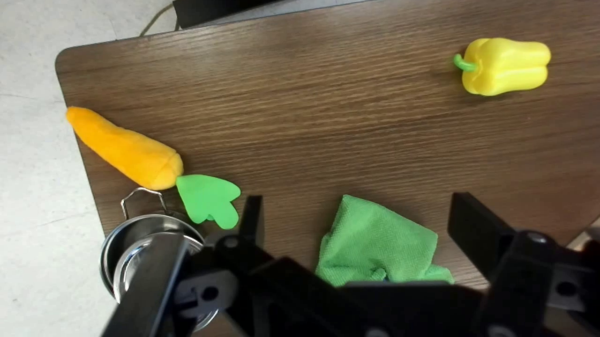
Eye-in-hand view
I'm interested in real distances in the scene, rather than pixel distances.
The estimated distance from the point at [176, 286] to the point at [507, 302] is eight centimetres.
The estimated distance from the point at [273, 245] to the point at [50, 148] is ninety-five centimetres.
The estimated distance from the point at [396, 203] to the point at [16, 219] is one hundred eighteen centimetres.
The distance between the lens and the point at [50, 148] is ninety-nine centimetres.
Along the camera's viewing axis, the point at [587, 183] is thirty-four centimetres out.
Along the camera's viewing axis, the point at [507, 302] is eight centimetres out.
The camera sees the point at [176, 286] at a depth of nine centimetres.
